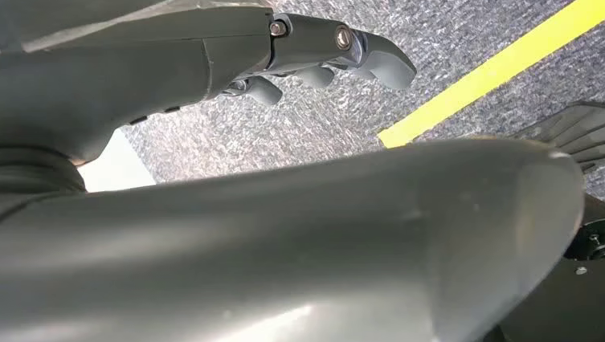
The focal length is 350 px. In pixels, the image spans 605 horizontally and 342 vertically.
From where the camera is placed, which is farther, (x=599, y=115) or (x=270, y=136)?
(x=270, y=136)

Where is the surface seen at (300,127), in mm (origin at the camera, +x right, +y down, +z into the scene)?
(-6, -112, 890)

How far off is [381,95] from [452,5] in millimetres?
218

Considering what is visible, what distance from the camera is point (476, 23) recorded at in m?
0.56

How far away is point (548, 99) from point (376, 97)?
313 millimetres

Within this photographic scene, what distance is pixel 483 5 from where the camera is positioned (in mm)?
545

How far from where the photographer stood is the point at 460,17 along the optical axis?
0.57 metres

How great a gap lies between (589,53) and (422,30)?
0.26 meters

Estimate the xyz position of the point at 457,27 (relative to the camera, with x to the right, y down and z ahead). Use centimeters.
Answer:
(26.6, -24.6, 58.2)

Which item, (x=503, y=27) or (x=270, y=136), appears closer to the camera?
(x=503, y=27)

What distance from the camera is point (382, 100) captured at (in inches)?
28.80

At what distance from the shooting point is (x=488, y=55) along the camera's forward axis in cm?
57.1

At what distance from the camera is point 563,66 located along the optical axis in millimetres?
512

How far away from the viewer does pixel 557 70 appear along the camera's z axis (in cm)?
51.9

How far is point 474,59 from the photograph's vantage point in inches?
23.10

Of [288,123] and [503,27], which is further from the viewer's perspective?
[288,123]

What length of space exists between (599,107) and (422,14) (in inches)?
12.39

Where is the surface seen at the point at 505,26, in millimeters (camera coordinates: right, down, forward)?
(325, -231, 538)

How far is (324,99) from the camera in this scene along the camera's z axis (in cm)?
81.3

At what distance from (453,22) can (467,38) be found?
3.5 cm
